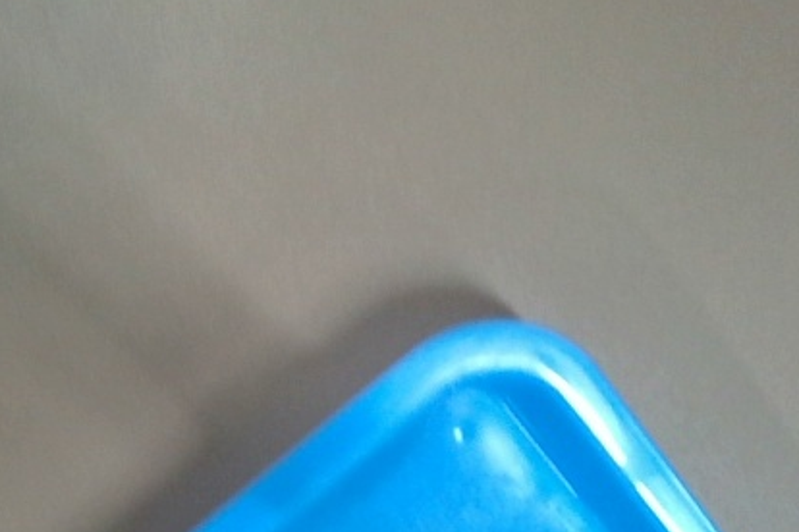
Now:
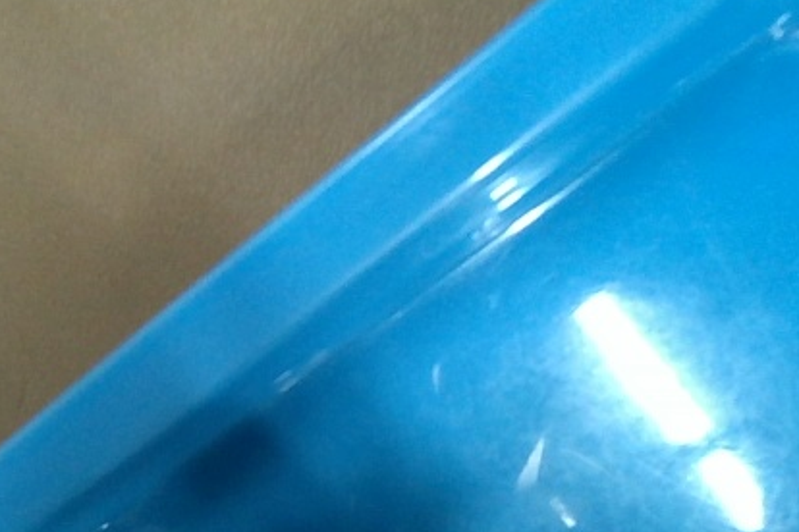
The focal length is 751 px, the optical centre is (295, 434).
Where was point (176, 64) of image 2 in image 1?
[164, 408]
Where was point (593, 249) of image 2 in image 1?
[386, 488]
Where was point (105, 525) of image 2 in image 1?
out of view
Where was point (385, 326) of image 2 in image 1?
out of view
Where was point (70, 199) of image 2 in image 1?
[107, 476]
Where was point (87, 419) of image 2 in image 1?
out of view
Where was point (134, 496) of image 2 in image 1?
out of view
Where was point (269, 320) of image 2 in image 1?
out of view
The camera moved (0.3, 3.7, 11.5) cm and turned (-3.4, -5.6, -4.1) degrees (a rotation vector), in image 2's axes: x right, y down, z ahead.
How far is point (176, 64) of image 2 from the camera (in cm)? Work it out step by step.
Match in image 1: (164, 408)
Lens distortion: small
Without the rotation = (164, 408) rotated by (3.4, 5.6, 4.1) degrees = (242, 357)
Disparity in y = 357 - 64 = 293 px
Pixels from centre = 357 - 434 = -77 px
Depth = (focal length · move down - pixels from centre · move ahead) / disparity = (751 · 3.7 - (-77) · 11.5) / 293 = (2778.7 - (-885.5)) / 293 = 3664.2 / 293 = 12.5 cm
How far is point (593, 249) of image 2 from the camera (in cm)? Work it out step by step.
Match in image 1: (386, 488)
Lens distortion: small
Without the rotation = (386, 488) rotated by (3.4, 5.6, 4.1) degrees = (459, 453)
Disparity in y = 453 - 249 = 204 px
Pixels from centre = 453 - 434 = 19 px
Depth = (focal length · move down - pixels from centre · move ahead) / disparity = (751 · 3.7 - 19 · 11.5) / 204 = (2778.7 - 218.5) / 204 = 2560.2 / 204 = 12.5 cm
